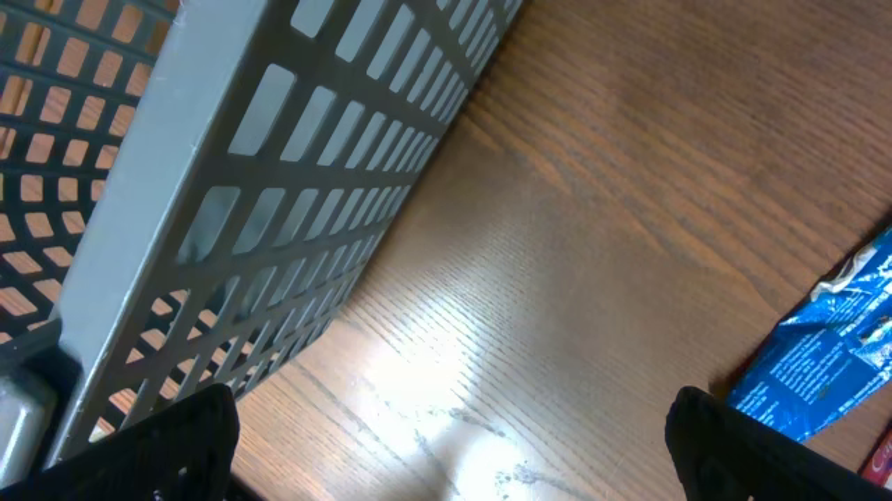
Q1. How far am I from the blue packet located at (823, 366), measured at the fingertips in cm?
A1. 29.5

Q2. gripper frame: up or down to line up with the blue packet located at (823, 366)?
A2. down

